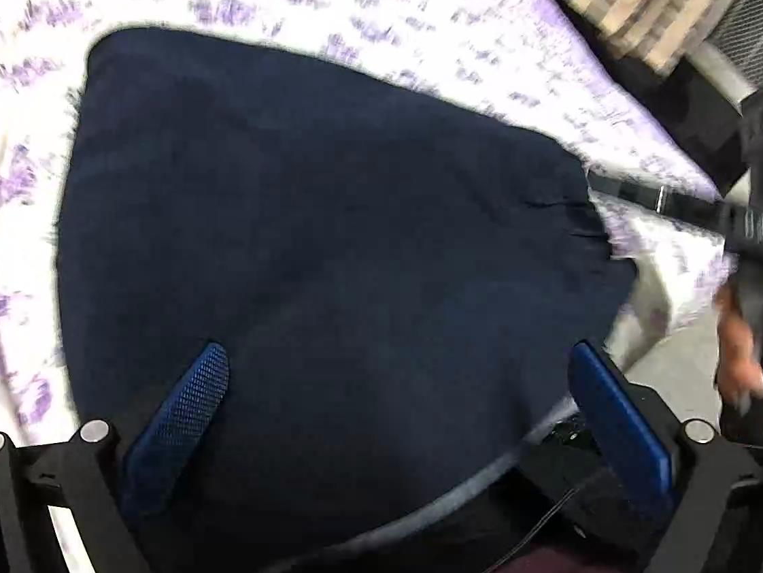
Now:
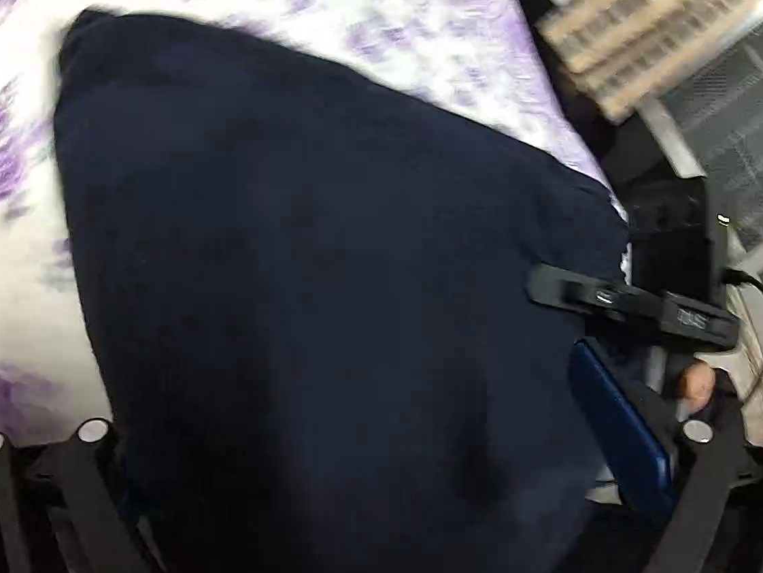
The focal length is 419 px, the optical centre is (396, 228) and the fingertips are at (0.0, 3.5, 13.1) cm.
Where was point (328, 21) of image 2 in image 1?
[311, 34]
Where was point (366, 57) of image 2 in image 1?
[348, 54]
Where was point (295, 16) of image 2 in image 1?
[276, 35]
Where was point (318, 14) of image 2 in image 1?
[300, 30]
